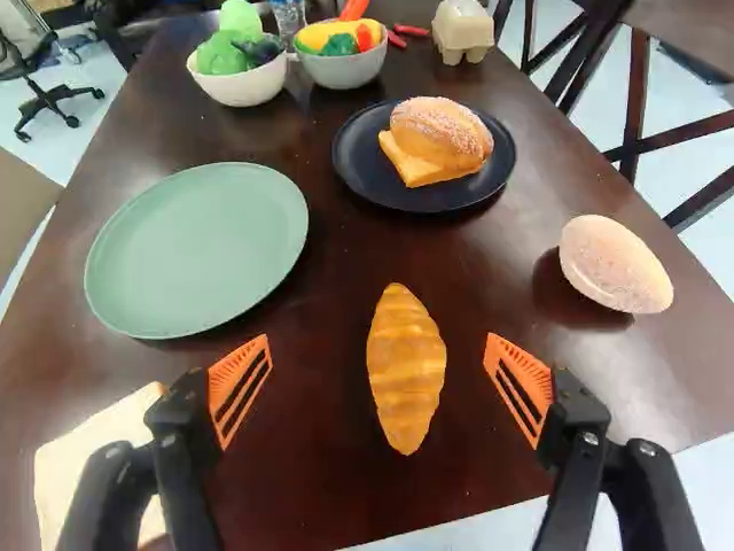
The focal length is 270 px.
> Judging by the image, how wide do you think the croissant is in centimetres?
About 6.2 cm.
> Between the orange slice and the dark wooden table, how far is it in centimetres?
About 33.6 cm.
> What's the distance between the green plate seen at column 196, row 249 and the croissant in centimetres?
About 27.8 cm.
